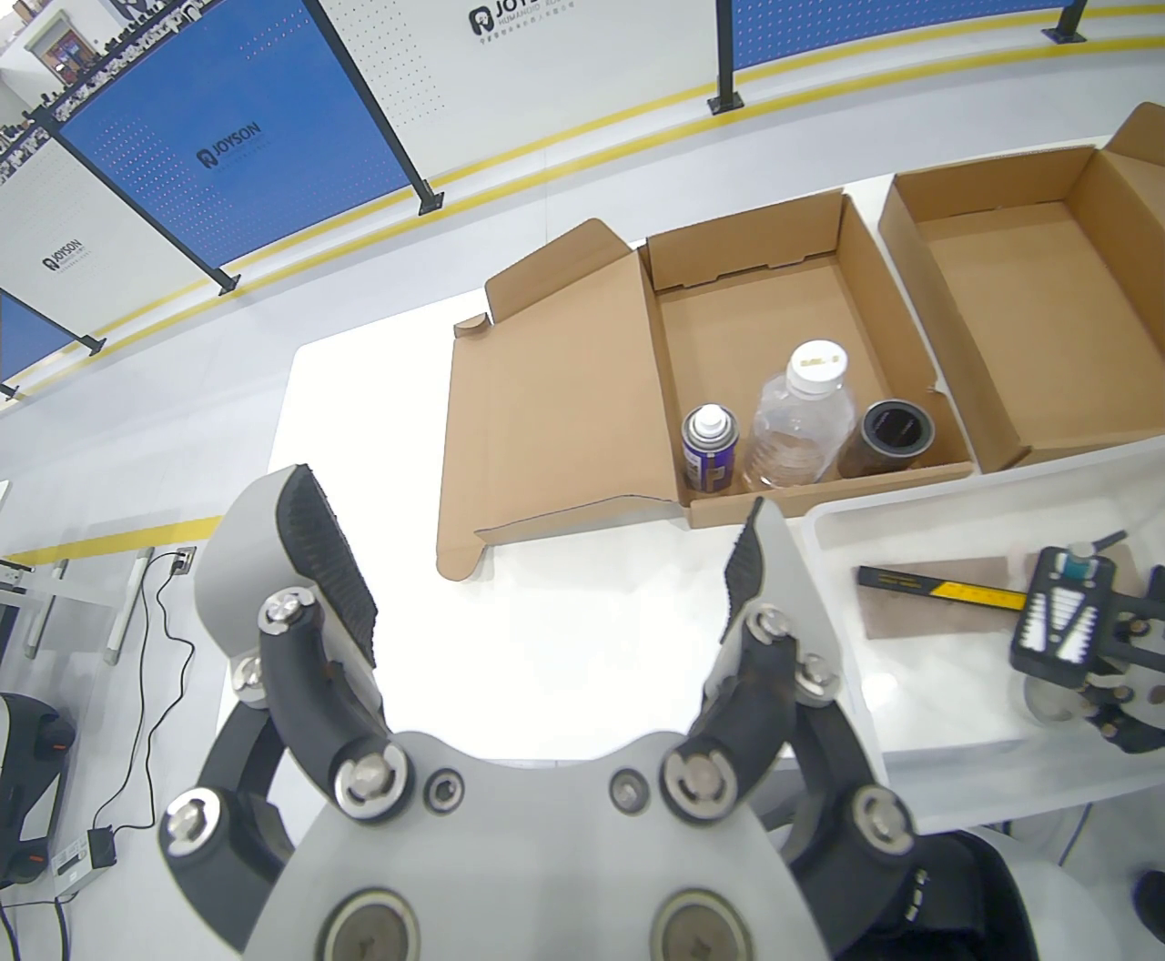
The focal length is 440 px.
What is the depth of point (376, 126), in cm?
196.3
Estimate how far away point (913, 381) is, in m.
0.366
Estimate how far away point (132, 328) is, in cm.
279.8
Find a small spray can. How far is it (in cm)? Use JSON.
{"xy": [710, 431], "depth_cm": 34.0}
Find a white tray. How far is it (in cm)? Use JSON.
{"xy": [965, 752], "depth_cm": 29.4}
